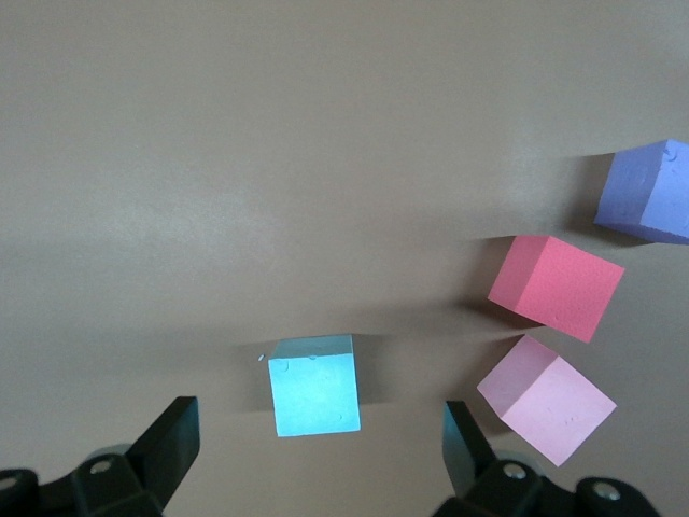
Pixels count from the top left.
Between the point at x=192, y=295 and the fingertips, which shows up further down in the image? The fingertips are further down in the image.
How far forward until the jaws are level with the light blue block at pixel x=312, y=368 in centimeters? Around 13.6 cm forward.
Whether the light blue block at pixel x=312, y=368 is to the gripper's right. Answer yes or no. no
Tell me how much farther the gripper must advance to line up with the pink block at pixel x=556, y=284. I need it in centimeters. 13.4 cm forward.
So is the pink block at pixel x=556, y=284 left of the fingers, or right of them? Pretty sure it's right.
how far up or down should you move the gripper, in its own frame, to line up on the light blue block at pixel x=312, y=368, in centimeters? In the gripper frame, the vertical correction needed to align with the light blue block at pixel x=312, y=368 is 2.6 cm down.
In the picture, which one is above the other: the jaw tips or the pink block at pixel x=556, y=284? In the picture, the pink block at pixel x=556, y=284 is above the jaw tips.
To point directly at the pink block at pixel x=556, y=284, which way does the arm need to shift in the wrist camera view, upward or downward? Shift up, then it points at the pink block at pixel x=556, y=284.
